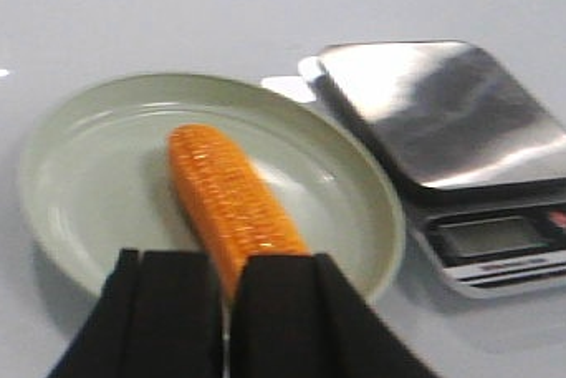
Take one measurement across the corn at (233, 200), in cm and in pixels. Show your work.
True size ≈ 4.3 cm
Endpoints: (189, 223), (267, 184)
Apparent size = sqrt((267 - 189)^2 + (223 - 184)^2) = 87 px
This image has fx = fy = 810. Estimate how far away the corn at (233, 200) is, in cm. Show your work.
Distance from the camera = focal length * true size / apparent size = 810 * 4.3 / 87 = 40.0 cm
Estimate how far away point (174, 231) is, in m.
0.414
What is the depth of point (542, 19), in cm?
71.9
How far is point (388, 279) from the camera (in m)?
0.391
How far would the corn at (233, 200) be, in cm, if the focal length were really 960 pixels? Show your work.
Distance from the camera = focal length * true size / apparent size = 960 * 4.3 / 87 = 47.4 cm
